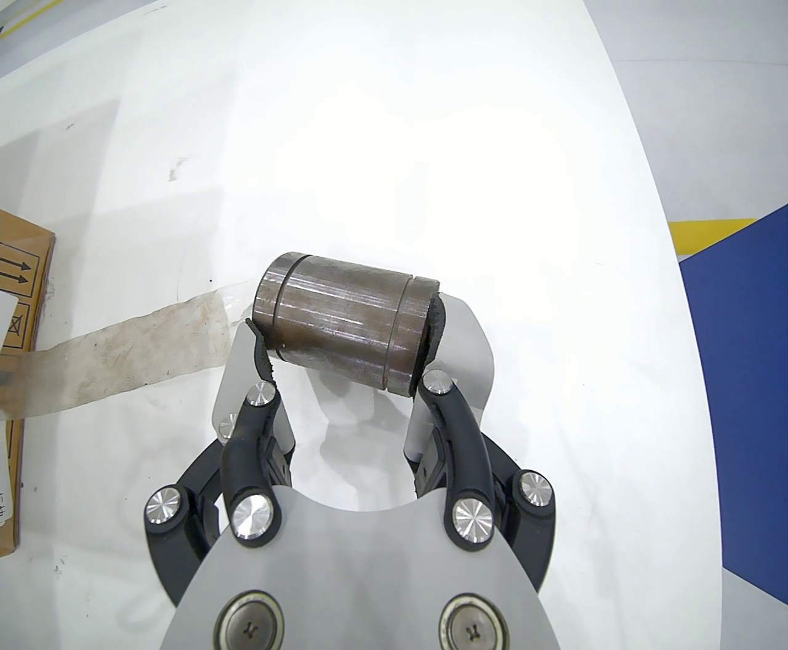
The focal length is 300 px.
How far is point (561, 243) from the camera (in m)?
0.151
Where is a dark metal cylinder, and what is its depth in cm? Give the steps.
Pixel: (354, 321)
Edge pixels: (254, 302), (425, 339)
Apparent size = sqrt((425 - 254)^2 + (339 - 302)^2) = 175 px
Actual size ≈ 6.2 cm
Depth = focal length * actual size / apparent size = 300 * 6.2 / 175 = 10.6 cm
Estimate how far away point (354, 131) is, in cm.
19.0
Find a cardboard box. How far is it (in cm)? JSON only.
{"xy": [31, 264], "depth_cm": 21.8}
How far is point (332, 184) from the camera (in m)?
0.186
